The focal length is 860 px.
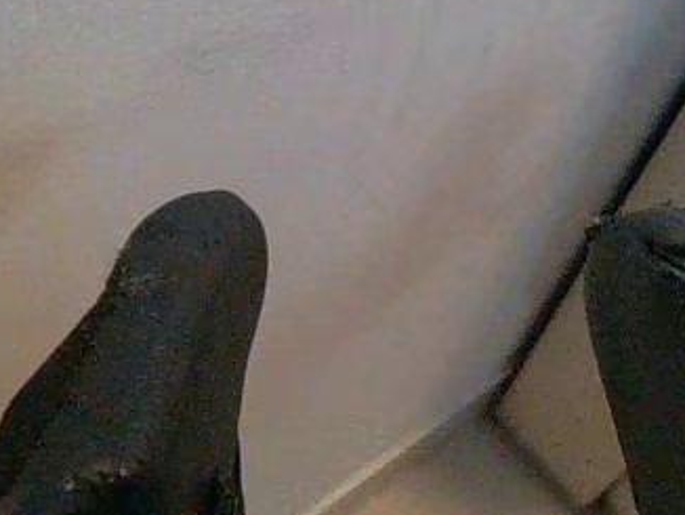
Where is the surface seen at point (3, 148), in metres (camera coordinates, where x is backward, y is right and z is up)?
(-0.224, -0.089, 0.028)

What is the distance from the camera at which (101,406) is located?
66mm

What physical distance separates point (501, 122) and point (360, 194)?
94 mm

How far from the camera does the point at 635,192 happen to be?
656 millimetres

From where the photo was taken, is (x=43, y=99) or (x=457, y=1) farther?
(x=457, y=1)

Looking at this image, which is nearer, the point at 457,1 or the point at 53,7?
the point at 53,7

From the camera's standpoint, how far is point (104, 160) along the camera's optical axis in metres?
0.25

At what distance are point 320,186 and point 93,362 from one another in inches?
11.50

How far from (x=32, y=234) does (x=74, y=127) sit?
4.1cm

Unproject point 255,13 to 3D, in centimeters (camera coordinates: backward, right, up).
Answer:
(-24.8, -2.6, 7.1)

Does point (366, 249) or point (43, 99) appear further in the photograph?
point (366, 249)

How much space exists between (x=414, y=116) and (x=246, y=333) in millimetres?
284

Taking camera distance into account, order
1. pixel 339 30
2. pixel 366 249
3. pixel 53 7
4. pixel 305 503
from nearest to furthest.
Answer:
pixel 53 7 → pixel 339 30 → pixel 366 249 → pixel 305 503

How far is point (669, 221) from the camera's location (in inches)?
3.52

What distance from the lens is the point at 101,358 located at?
7.1 centimetres

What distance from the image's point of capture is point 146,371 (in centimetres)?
6.9

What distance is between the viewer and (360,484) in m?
0.84

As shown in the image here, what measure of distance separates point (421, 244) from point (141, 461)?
1.406ft

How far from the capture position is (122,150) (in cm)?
25.5

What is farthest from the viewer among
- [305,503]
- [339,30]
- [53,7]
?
[305,503]

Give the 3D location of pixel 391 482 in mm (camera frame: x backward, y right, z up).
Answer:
(-905, 51, -231)

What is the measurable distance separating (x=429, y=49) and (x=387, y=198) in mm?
97

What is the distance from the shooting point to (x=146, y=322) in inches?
2.94
